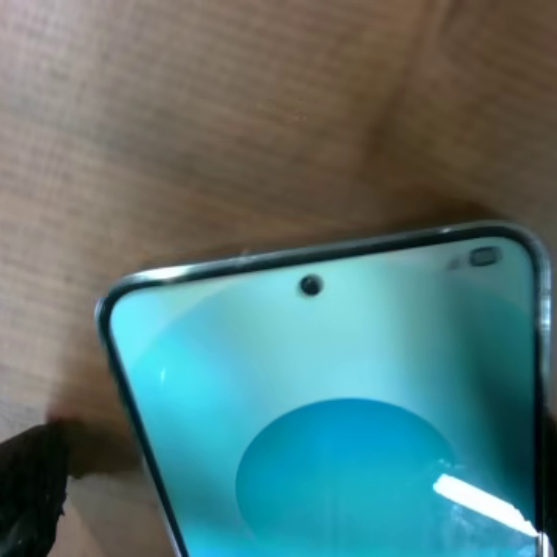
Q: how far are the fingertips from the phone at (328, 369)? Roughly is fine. 2 centimetres
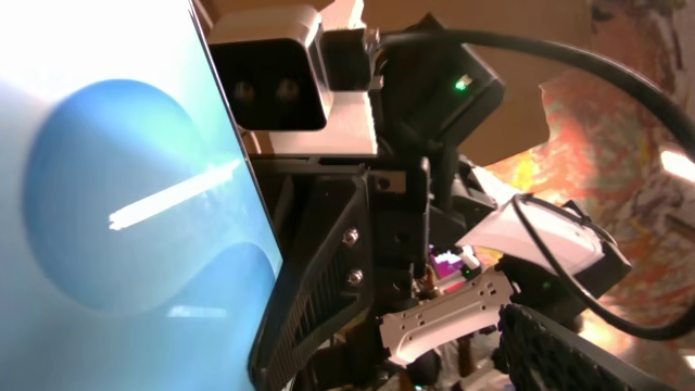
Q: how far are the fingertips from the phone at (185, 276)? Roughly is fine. 4 centimetres
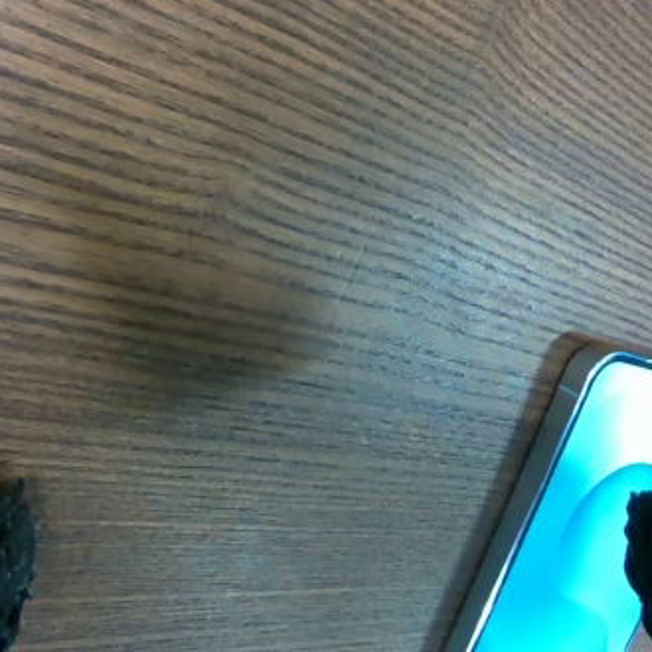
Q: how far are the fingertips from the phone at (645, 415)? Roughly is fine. 10 centimetres
